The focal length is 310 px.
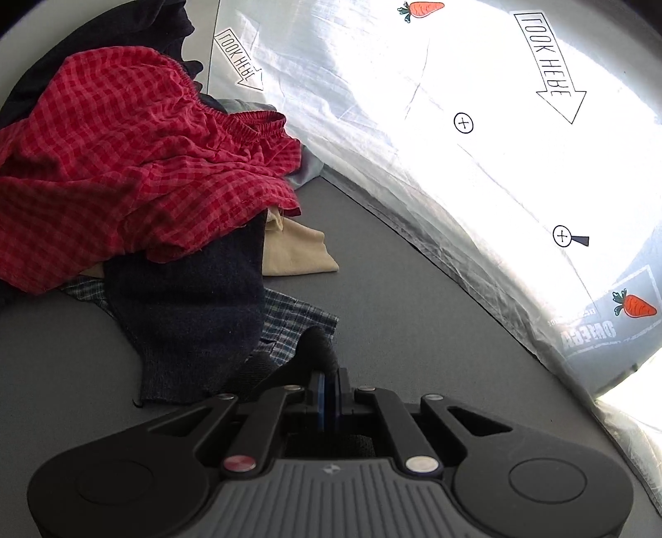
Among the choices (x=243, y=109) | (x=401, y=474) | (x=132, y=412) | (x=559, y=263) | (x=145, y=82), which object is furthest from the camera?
(x=243, y=109)

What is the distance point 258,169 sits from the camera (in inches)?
13.30

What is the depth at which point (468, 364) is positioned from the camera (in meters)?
0.319

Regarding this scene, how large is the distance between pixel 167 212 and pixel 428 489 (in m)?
0.267

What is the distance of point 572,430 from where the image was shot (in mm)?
298

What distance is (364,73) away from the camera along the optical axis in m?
0.365

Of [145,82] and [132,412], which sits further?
[145,82]

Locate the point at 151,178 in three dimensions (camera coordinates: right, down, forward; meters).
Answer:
(-0.154, -0.106, 0.220)

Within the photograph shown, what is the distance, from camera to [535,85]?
0.226 metres

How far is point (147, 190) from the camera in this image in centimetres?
21.4

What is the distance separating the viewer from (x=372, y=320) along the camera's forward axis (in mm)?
320

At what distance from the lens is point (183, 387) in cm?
20.7

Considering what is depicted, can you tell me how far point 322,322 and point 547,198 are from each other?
0.305m

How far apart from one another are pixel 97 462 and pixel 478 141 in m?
0.434

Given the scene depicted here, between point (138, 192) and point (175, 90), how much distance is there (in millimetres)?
142

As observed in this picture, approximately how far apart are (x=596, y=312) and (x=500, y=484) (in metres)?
0.400

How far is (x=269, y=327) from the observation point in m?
0.271

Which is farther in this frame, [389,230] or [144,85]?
[389,230]

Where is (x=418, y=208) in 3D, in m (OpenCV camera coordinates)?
(0.133, -0.139, 0.434)

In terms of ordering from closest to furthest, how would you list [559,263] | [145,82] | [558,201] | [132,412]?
[132,412] → [145,82] → [558,201] → [559,263]

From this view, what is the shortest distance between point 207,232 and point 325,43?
0.382 m

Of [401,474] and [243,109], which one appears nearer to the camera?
[401,474]

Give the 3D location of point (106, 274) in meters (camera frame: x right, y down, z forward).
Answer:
(-0.207, -0.026, 0.232)
